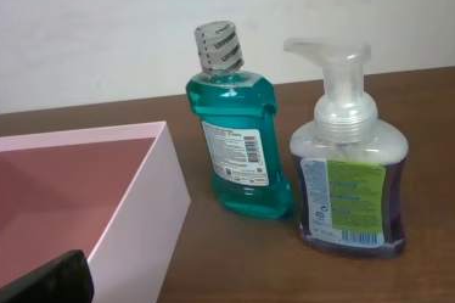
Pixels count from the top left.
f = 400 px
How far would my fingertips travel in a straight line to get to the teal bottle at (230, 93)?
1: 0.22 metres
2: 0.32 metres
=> 1
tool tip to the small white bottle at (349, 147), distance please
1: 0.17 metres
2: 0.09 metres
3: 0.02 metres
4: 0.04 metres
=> 1
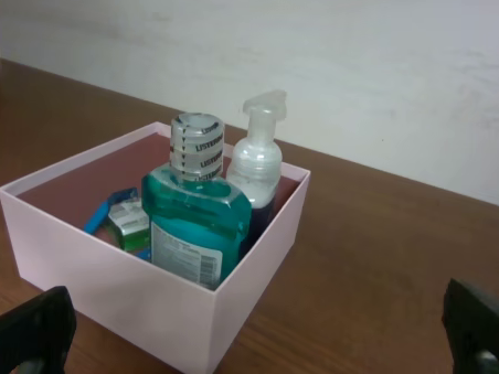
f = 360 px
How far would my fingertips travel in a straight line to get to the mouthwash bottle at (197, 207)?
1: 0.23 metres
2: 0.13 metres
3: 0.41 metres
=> 2
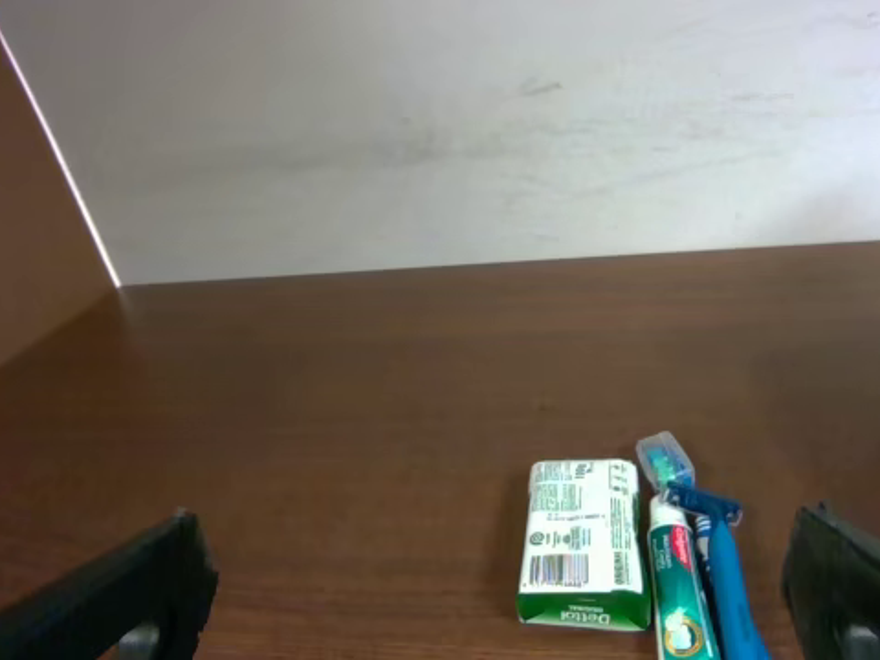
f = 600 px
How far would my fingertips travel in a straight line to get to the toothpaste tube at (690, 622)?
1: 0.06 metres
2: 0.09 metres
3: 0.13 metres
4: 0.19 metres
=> 4
